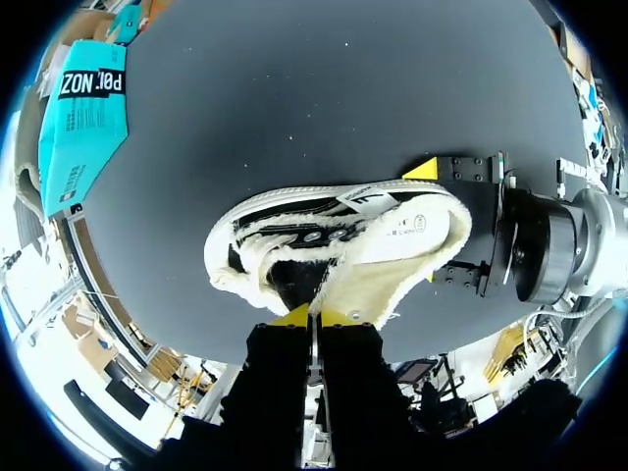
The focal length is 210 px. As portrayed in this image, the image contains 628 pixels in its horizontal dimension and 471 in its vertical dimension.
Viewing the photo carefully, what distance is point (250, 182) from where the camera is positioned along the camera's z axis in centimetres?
20.5

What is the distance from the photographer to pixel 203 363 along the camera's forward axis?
5.694 feet

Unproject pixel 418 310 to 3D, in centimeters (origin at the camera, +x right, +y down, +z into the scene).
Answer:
(13.6, 10.7, 23.6)

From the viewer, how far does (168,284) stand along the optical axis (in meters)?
0.29

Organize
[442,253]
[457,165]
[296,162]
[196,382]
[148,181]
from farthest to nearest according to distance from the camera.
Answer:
[196,382] → [148,181] → [296,162] → [442,253] → [457,165]

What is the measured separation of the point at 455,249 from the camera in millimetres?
155

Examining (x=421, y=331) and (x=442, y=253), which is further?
(x=421, y=331)

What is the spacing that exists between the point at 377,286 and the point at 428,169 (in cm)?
11.0

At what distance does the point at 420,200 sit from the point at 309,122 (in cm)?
12.1

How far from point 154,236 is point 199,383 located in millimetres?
2936

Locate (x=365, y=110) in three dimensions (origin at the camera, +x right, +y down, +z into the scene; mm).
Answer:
(46, -111, 165)

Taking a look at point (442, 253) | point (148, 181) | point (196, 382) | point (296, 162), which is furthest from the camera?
point (196, 382)

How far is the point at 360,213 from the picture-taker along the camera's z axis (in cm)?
13.9

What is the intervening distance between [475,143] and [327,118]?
0.520 feet

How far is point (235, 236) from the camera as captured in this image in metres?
0.18

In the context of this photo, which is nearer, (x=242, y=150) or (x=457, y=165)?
(x=457, y=165)

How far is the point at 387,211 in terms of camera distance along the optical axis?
13.0cm

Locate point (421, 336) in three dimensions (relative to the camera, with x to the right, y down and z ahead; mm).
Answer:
(158, 159, 253)

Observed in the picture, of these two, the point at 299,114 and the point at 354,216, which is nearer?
the point at 354,216

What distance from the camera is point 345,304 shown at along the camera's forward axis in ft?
0.48

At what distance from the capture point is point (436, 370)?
130.9 centimetres

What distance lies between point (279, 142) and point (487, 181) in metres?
0.19

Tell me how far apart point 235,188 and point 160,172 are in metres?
0.13
